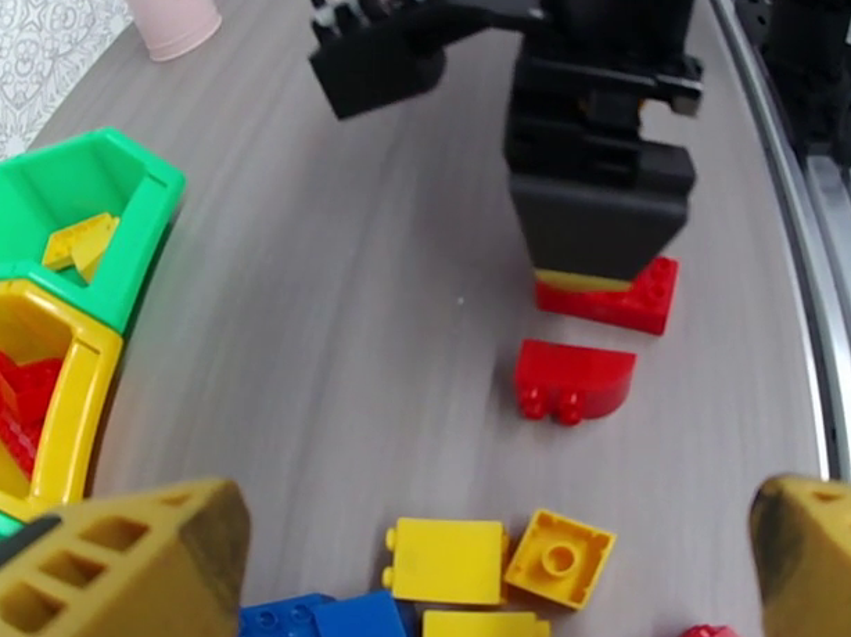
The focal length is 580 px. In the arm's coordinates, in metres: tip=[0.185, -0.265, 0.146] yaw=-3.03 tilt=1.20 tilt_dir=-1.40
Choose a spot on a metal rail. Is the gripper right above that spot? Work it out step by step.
Metal rail: at (819, 295)
Where the gripper would land: (534, 591)
Error right in the image ≈ 0.154 m
Error up in the image ≈ 0.127 m
Image right, in the arm's axes = (cos(yaw), sin(yaw)) = (cos(-3.03), sin(-3.03)) = (-0.994, -0.111)
Image up, in the arm's axes = (-sin(yaw), cos(yaw)) = (0.111, -0.994)
Move = error right · image right + error up · image up = 0.154 · (-0.994, -0.111) + 0.127 · (0.111, -0.994) = (-0.139, -0.143) m
New position = tip + move = (0.185, -0.265) + (-0.139, -0.143) = (0.046, -0.408) m
Distance to move = √((-0.139)² + (-0.143)²) = 0.199 m
Lined up (within 0.02 m)? 0.199 ≥ 0.02, so no
